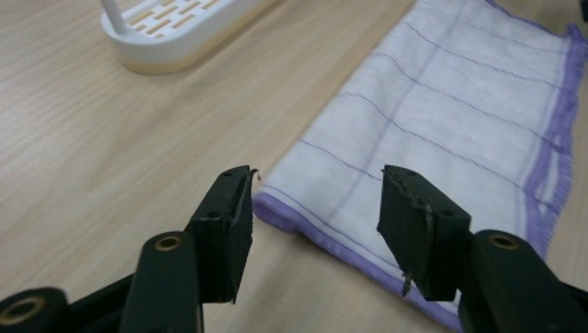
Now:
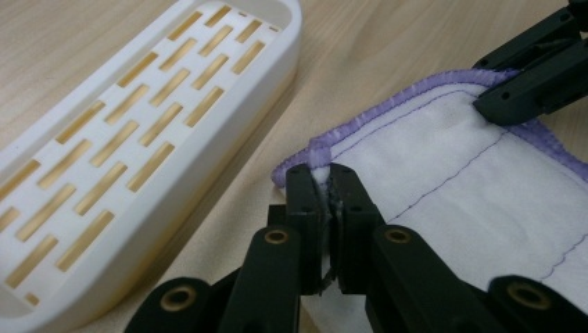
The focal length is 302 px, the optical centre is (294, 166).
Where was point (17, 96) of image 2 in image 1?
out of view
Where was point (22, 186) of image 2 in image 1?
[146, 18]
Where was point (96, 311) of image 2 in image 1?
[178, 61]
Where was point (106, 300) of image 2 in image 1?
[184, 56]
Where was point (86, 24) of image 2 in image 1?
out of view
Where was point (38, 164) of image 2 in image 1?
[152, 12]
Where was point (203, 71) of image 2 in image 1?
out of view
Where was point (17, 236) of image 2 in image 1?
[144, 33]
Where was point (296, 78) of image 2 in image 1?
[283, 0]
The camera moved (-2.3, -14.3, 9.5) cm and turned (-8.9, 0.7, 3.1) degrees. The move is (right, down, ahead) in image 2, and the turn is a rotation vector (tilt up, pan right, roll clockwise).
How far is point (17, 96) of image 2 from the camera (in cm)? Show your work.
In image 1: out of view, so can't triangulate
Depth ~ 13.5 cm
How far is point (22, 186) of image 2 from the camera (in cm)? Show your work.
In image 1: (146, 18)
Lens distortion: small
Corrected for the turn = (146, 18) rotated by (8.9, -0.7, -3.1) degrees = (117, -37)
Disparity in y = -37 - 186 = -223 px
Pixels from centre = -37 - 166 = -203 px
Depth = (focal length * move down - pixels from centre * move ahead) / disparity = (302 * (-14.3) - (-203) * 9.5) / (-223) = (-4318.6 - (-1928.5)) / (-223) = -2390.1 / (-223) = 10.7 cm
